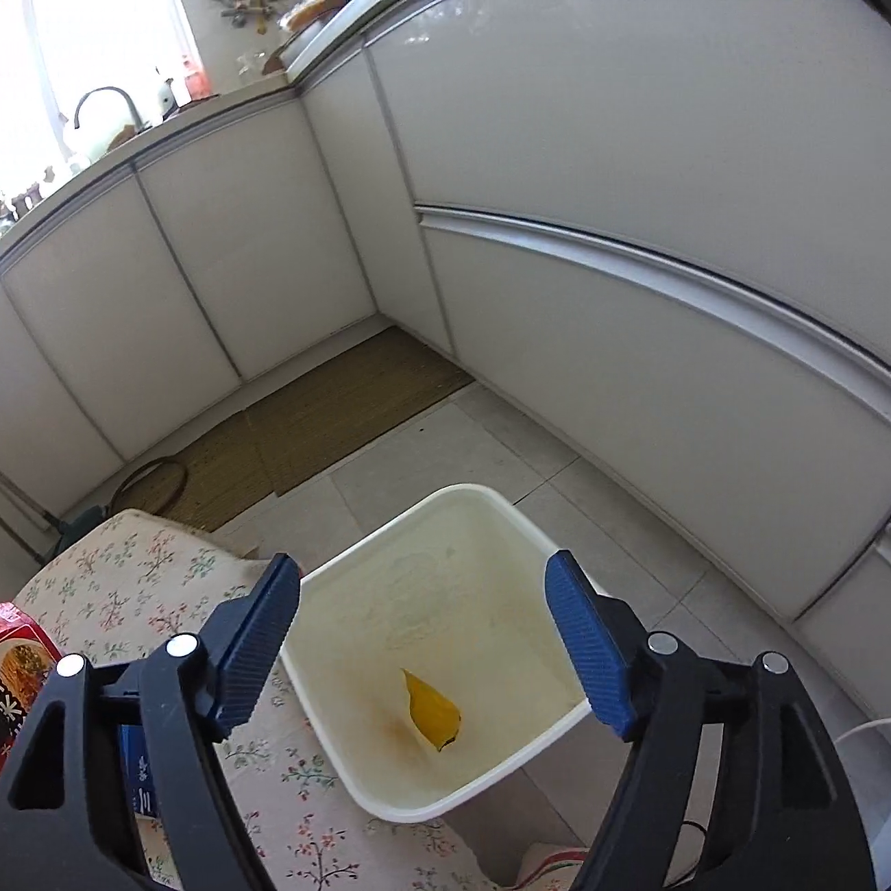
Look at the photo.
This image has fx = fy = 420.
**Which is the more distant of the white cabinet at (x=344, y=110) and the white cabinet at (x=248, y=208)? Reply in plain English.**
Farther: the white cabinet at (x=248, y=208)

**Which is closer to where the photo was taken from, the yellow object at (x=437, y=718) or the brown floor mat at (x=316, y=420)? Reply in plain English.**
Pretty sure it's the yellow object.

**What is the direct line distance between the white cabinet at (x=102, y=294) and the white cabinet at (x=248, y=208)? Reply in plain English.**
About 0.395 m.

